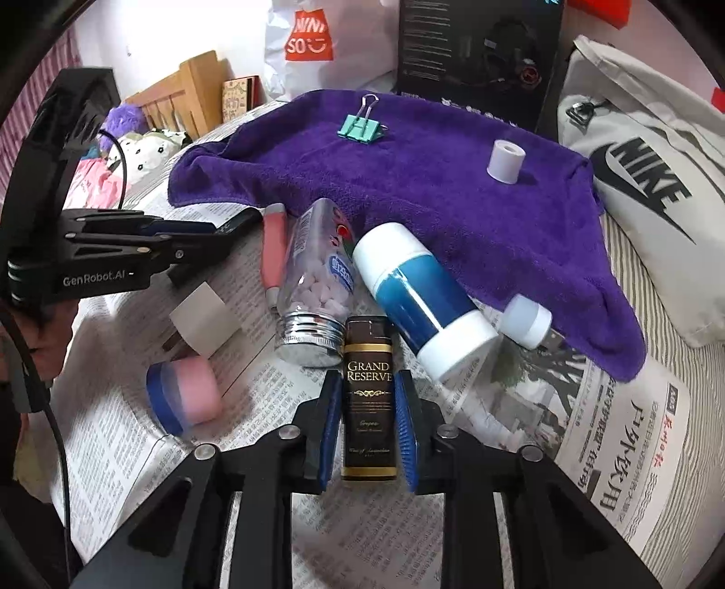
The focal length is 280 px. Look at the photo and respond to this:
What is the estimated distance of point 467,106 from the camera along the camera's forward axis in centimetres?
28.7

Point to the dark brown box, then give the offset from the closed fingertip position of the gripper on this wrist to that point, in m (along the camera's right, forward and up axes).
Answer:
[368,403], offset (-0.001, -0.023, -0.001)

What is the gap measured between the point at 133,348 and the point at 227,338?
0.249ft

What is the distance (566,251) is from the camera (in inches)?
6.33

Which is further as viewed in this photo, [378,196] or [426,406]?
[378,196]

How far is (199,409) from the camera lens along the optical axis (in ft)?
0.34

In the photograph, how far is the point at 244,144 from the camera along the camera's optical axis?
22.7cm

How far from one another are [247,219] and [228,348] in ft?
0.31

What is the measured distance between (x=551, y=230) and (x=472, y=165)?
3.84 inches

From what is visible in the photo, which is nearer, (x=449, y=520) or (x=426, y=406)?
(x=449, y=520)

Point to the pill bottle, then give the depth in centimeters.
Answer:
(317,281), 12.1 centimeters

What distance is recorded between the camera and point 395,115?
0.871 ft

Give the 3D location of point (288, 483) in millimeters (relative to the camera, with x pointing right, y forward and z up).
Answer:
(-21, 62, -47)

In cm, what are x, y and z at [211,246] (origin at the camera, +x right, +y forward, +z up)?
(-9.9, 15.3, 3.9)

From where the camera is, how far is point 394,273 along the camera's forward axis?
4.77 inches

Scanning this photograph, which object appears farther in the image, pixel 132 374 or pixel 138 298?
pixel 138 298

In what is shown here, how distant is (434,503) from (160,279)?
0.725 feet

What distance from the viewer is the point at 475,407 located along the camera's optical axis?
120 mm

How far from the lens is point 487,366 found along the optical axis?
0.428ft
